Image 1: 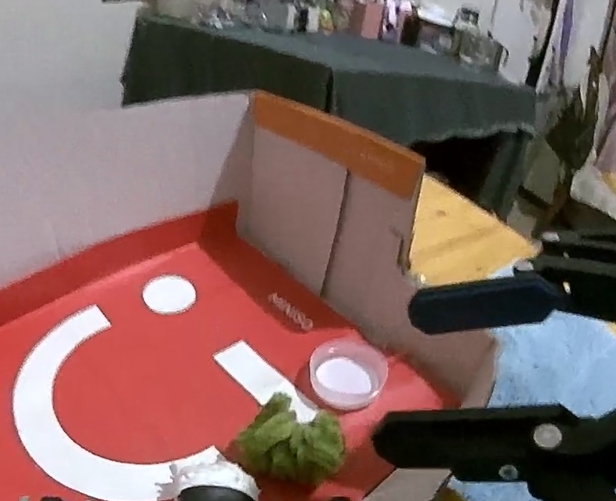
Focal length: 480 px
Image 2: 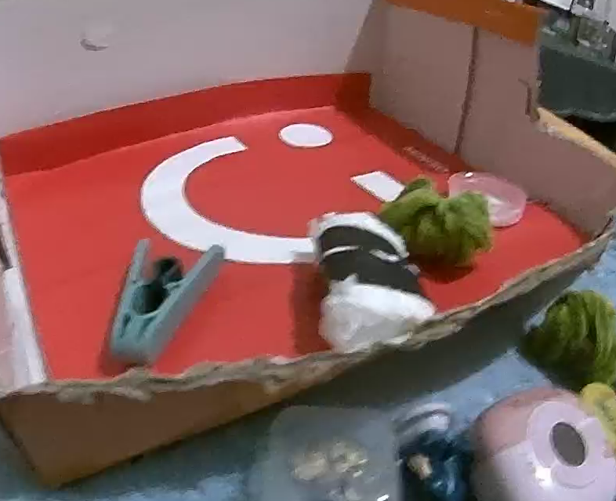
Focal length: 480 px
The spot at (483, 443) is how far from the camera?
0.114 m.

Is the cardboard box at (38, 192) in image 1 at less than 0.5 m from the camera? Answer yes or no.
Yes.

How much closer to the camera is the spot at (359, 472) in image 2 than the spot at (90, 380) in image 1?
0.100 m.

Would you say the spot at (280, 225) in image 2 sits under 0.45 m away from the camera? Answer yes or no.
Yes.

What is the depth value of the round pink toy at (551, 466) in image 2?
0.105 m.

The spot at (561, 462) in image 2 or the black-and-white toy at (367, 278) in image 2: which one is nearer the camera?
The spot at (561, 462) in image 2.

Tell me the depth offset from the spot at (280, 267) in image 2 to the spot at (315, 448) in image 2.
-0.062 m.

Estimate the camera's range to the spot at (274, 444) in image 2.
0.121 m.

